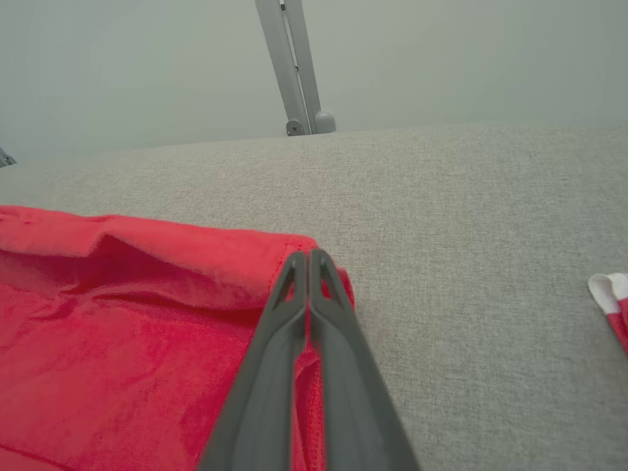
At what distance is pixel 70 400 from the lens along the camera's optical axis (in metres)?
0.173

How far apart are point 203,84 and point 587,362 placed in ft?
2.328

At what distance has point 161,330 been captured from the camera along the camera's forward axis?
192 mm

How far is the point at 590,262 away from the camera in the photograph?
18.8cm

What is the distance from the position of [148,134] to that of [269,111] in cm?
33.3

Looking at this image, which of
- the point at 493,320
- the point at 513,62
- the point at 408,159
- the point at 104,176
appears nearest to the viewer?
the point at 493,320

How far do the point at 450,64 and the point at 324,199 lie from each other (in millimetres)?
431

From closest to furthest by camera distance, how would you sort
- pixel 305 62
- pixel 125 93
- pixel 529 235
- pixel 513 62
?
pixel 529 235, pixel 513 62, pixel 305 62, pixel 125 93

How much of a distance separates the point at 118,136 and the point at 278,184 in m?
0.725

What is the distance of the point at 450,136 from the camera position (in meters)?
0.307

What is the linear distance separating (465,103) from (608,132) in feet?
1.097

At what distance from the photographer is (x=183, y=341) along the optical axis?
185mm

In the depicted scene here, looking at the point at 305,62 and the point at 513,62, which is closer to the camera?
the point at 513,62

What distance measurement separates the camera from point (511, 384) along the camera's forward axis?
0.152 m

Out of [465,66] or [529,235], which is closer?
[529,235]

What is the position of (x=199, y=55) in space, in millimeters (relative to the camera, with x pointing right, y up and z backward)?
(-221, 347, -605)

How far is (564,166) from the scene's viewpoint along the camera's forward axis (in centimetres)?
25.0

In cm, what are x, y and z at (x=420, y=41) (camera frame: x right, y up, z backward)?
(17.1, 31.4, -52.4)

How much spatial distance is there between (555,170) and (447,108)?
39.4 cm

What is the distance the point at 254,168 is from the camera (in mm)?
322

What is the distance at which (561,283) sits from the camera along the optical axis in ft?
0.596

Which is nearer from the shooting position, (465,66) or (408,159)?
(408,159)

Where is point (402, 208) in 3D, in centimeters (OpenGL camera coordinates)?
(6.5, 2.0, -24.2)
